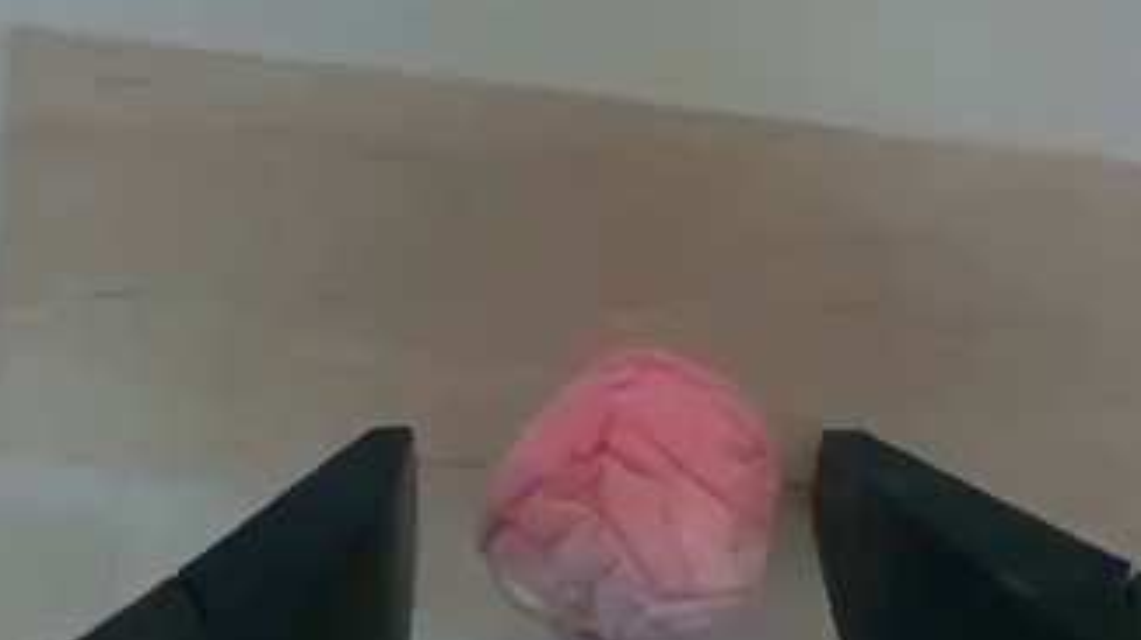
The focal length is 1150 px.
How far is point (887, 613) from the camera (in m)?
0.09
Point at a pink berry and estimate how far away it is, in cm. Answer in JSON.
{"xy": [628, 508], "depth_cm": 9.1}
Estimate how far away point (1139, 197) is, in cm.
10.7
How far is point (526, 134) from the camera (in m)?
0.11
